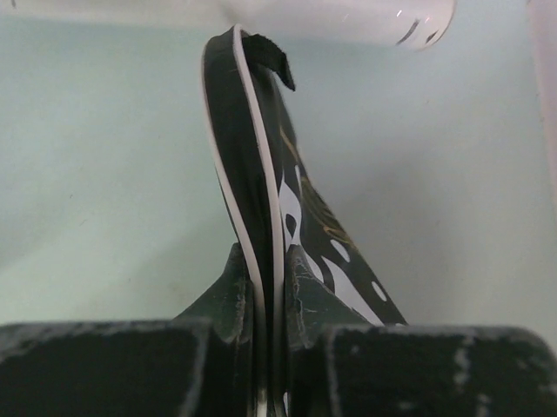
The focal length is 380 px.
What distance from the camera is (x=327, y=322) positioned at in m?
0.08

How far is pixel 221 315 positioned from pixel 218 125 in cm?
5.7

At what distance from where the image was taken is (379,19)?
293 mm

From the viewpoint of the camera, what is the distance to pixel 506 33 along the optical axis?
46.2cm

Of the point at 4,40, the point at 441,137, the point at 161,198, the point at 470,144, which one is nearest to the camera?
the point at 4,40

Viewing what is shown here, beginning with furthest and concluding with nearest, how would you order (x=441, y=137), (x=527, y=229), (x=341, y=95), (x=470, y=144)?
(x=527, y=229) → (x=470, y=144) → (x=441, y=137) → (x=341, y=95)

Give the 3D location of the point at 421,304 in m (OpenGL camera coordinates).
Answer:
(0.177, -0.119, -0.461)

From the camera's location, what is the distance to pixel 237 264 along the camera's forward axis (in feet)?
0.38

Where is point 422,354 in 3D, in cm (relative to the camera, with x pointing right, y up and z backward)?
(1.3, -1.3, -3.3)

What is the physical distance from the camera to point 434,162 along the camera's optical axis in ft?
1.41

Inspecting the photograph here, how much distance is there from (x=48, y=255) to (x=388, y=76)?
335 mm

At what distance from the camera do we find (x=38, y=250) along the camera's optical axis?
0.25 meters

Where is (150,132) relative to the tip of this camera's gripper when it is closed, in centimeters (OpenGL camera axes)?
(-9.1, 7.3, -12.1)

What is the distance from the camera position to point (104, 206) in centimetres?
26.3

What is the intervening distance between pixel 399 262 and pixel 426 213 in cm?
6.6

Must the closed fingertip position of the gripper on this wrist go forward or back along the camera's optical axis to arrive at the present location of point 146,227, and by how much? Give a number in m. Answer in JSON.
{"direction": "forward", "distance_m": 0.131}

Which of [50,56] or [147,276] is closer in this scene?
[50,56]

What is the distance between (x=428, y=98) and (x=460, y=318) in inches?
11.97

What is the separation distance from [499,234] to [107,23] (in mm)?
539

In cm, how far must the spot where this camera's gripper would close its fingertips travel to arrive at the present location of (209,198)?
16.3

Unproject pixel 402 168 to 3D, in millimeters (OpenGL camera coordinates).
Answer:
(135, 43, -405)

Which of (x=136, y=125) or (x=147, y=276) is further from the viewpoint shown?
(x=147, y=276)

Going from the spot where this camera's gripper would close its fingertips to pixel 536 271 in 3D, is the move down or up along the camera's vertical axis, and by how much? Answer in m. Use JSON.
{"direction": "down", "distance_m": 0.085}

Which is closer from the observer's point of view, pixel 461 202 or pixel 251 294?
pixel 251 294

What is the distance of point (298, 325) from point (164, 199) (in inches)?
9.04

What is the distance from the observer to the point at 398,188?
0.41 meters

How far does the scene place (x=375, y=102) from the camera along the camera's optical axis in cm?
37.0
